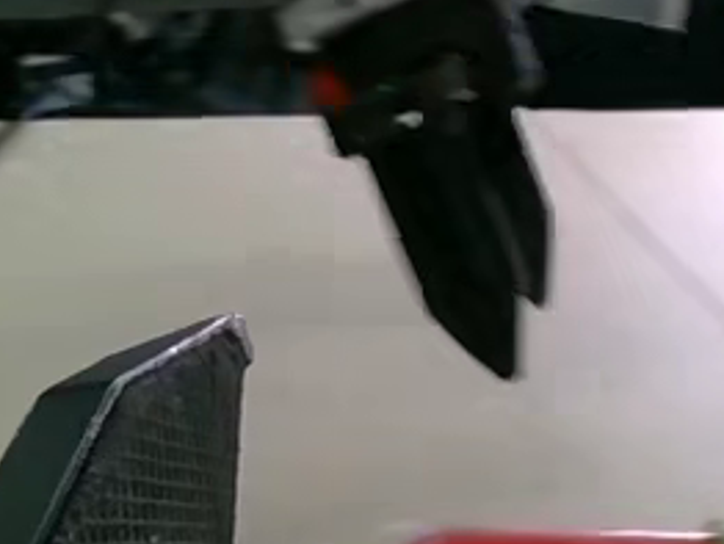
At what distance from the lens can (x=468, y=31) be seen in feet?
0.904

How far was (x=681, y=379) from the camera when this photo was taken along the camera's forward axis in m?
0.456

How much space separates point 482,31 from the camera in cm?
27.6

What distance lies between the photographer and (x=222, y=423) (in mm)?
98

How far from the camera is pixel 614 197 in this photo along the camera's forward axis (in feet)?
2.080

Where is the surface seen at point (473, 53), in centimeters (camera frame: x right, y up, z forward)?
(2.9, 5.6, 27.7)

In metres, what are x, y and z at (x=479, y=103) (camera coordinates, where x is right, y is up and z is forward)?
(0.032, 0.045, 0.288)

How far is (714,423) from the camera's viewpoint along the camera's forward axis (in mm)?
425

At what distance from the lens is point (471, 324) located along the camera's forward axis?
0.314 m

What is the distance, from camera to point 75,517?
70 mm

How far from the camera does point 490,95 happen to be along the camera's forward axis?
0.285m
